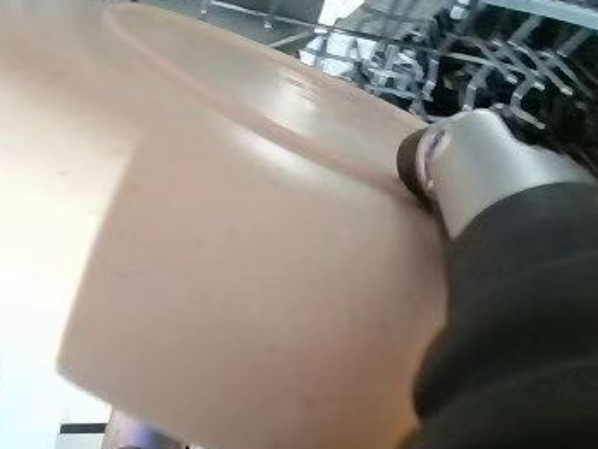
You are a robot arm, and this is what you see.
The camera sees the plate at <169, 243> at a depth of 0.083 meters.
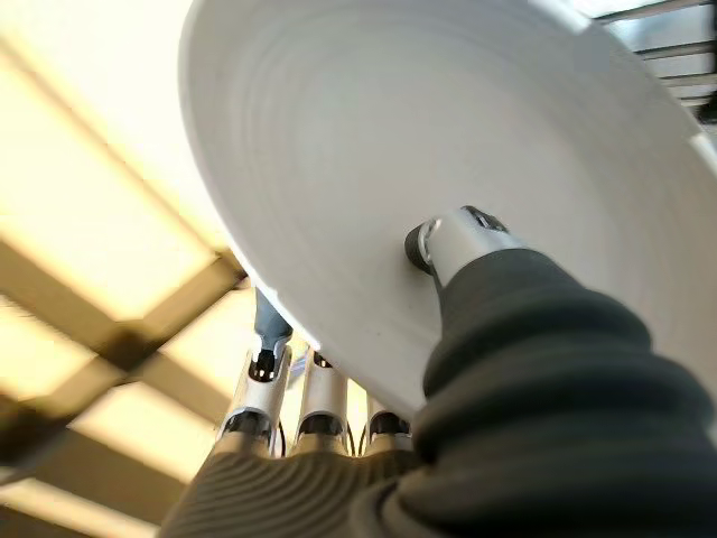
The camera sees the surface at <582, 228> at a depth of 0.146 meters.
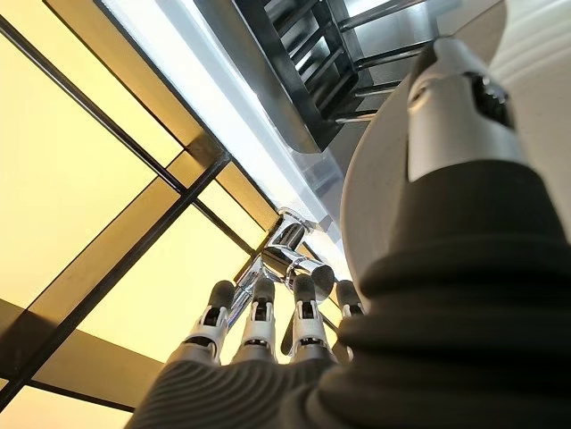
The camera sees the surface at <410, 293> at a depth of 0.050 meters.
